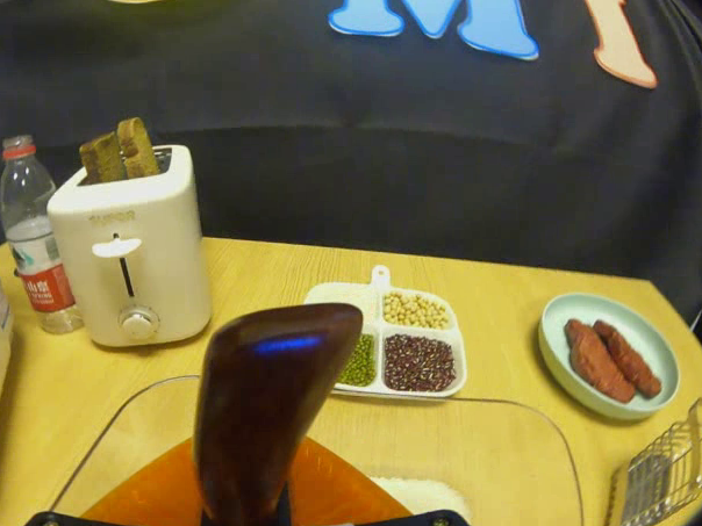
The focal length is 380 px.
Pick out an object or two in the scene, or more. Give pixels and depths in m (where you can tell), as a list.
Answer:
- clear rice container [520,465]
- worktop [252,279]: 0.402 m

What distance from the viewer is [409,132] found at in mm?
515

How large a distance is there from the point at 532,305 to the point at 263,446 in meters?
0.432

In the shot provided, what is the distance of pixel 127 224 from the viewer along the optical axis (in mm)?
220

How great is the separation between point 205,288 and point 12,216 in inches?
7.44

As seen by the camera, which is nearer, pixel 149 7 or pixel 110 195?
pixel 110 195

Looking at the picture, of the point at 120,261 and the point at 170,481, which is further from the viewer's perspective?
the point at 120,261

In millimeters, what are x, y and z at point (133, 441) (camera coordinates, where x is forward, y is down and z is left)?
(190, 138, 136)

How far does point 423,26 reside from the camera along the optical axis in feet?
1.445

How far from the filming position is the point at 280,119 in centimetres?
49.1

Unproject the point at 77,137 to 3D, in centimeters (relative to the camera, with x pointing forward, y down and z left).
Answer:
(45.4, -24.5, 42.5)

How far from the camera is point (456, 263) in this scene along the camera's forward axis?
50.0 cm

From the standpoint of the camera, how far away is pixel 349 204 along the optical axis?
1.835 ft

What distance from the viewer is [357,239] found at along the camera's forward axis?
1.923 feet

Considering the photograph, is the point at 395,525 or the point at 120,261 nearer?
the point at 395,525

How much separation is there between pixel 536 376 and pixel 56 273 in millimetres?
448

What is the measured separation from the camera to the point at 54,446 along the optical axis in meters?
0.164
